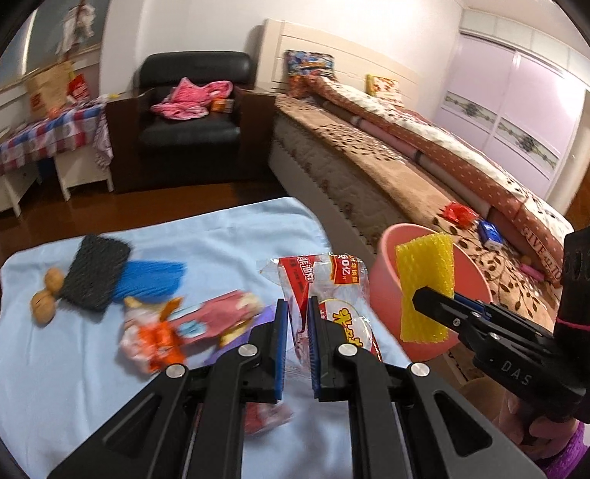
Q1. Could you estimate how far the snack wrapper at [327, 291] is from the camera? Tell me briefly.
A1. The camera sees the snack wrapper at [327, 291] at a depth of 0.131 m.

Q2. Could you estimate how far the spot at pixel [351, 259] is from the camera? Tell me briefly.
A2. The camera sees the spot at pixel [351, 259] at a depth of 0.147 m.

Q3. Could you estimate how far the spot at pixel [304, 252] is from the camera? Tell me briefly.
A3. The camera sees the spot at pixel [304, 252] at a depth of 0.314 m.

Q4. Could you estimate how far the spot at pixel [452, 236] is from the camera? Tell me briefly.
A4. The camera sees the spot at pixel [452, 236] at a depth of 0.441 m.

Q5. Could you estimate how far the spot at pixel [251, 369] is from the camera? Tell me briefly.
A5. The camera sees the spot at pixel [251, 369] at a depth of 0.072 m.

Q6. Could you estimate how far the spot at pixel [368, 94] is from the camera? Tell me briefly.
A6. The camera sees the spot at pixel [368, 94] at a depth of 1.764 m.

